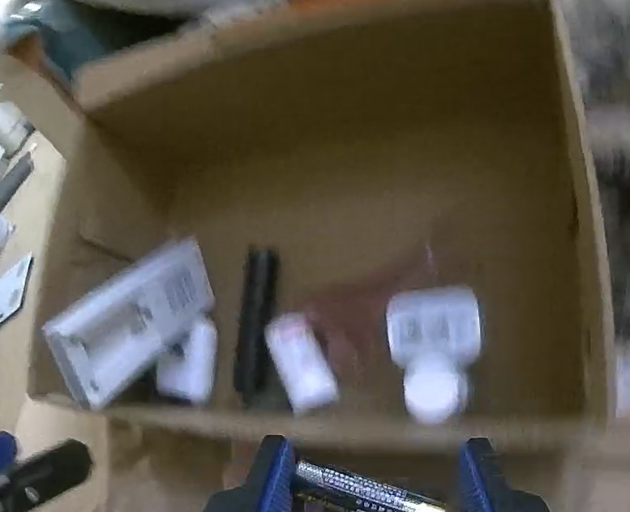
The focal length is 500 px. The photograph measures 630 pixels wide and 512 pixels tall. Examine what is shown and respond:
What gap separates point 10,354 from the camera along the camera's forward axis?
129.6cm

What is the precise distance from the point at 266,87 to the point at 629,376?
0.244 meters

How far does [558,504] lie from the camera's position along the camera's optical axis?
18.1 centimetres

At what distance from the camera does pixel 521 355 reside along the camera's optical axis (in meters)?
0.225

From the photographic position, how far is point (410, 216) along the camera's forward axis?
0.279 metres

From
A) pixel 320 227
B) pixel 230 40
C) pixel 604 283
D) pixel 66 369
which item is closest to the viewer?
pixel 604 283

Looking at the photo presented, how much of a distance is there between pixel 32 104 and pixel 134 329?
2.857 feet

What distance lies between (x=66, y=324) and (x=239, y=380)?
108 mm

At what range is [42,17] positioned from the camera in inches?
19.74

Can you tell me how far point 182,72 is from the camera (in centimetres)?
26.0

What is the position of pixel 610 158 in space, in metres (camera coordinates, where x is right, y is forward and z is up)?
(0.140, 0.208, 0.052)

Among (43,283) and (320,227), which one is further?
(320,227)

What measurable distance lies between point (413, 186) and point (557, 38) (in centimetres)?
12.8

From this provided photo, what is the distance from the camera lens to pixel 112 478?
28.8 cm

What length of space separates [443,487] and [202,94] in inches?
9.80

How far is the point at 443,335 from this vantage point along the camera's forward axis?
210mm

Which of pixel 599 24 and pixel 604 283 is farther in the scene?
pixel 599 24

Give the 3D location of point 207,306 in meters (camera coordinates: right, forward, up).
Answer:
(-0.069, 0.313, -0.031)

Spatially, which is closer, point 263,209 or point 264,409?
point 264,409

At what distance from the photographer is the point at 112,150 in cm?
31.6

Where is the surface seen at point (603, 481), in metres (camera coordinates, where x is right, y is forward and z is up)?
(0.127, 0.177, -0.098)

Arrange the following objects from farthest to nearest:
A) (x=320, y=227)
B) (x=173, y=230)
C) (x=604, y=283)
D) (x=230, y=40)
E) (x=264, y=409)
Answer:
(x=173, y=230) > (x=320, y=227) > (x=264, y=409) > (x=230, y=40) > (x=604, y=283)

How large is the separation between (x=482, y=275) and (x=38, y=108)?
97.6cm
